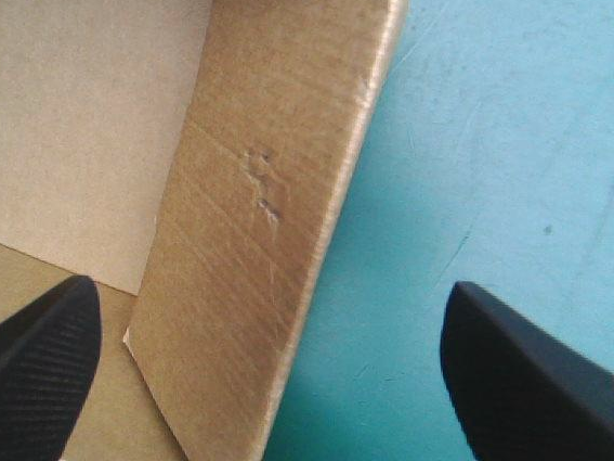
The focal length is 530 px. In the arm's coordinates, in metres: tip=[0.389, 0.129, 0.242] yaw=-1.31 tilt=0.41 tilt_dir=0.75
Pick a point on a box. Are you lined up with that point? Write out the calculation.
Box: pixel (145, 116)
Going straight down, the gripper lands at: (296, 282)
Offset right in the picture ~ -0.101 m
Offset up in the picture ~ 0.063 m
Picture right, in the arm's axes = (cos(yaw), sin(yaw)) = (cos(-1.31), sin(-1.31)) = (0.258, -0.966)
Picture up, in the arm's axes = (-sin(yaw), cos(yaw)) = (0.966, 0.258)
Move = offset right * picture right + offset up * picture up = -0.101 * (0.258, -0.966) + 0.063 * (0.966, 0.258) = (0.035, 0.114) m
Goal = tip + move = (0.389, 0.129) + (0.035, 0.114) = (0.424, 0.243) m
Distance to move = sqrt(0.035**2 + 0.114**2) = 0.119 m
Lined up (within 0.02 m)? 0.119 >= 0.02, so no
